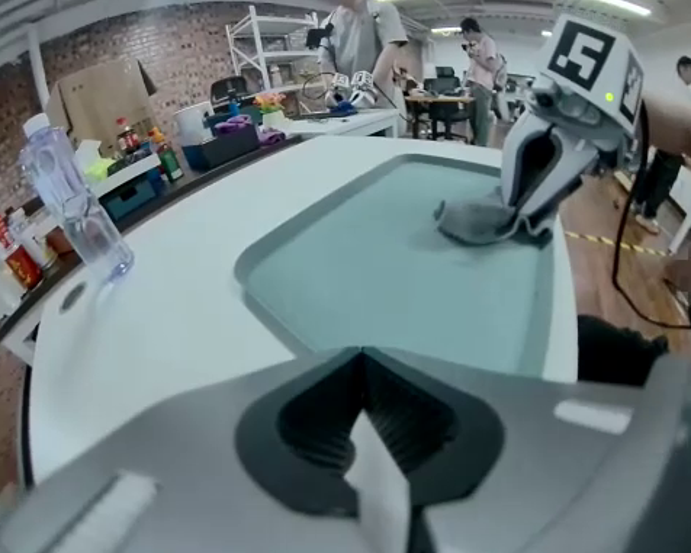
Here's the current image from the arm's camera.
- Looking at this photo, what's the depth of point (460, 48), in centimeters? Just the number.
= 249.8
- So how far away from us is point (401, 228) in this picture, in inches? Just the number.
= 8.4
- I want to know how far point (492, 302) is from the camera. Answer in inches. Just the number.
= 5.6
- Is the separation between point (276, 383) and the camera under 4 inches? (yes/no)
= yes
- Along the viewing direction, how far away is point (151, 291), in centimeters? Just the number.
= 19.5
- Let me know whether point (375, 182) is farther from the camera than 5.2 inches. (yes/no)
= yes
